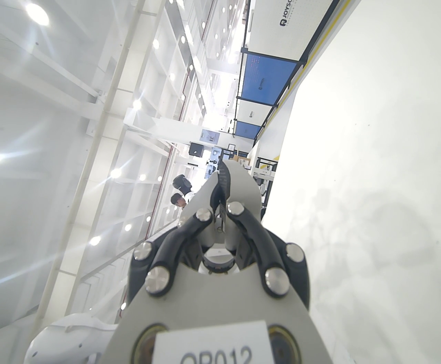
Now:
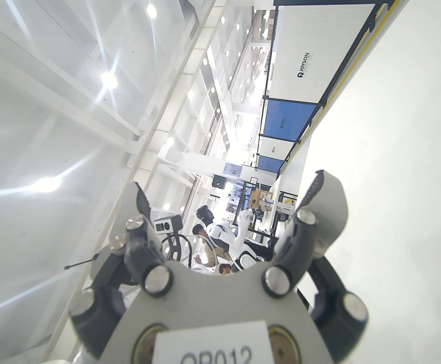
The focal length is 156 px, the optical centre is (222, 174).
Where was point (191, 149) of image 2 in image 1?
[163, 114]
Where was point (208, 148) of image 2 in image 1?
[182, 113]
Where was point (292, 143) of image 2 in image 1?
[270, 107]
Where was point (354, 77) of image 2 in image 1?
[361, 1]
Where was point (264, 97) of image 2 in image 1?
[243, 50]
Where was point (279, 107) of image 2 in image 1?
[258, 65]
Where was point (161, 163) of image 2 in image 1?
[129, 131]
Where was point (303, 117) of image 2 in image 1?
[283, 77]
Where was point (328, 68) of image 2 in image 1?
[313, 16]
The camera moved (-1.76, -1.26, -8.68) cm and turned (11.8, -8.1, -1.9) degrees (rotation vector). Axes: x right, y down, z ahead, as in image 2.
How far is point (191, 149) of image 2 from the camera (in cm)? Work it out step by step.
In image 1: (163, 114)
Lens distortion: small
Without the rotation = (163, 114) rotated by (-11.8, 8.1, 1.9) degrees = (191, 149)
Shift in x = 191 - 191 = 0 px, too small to triangulate
Estimated depth: about 893.2 cm
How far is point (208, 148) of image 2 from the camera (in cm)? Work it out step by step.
In image 1: (182, 113)
Lens distortion: small
Without the rotation = (182, 113) rotated by (-11.8, 8.1, 1.9) degrees = (208, 148)
Shift in x = 208 - 208 = 0 px, too small to triangulate
Estimated depth: about 913.9 cm
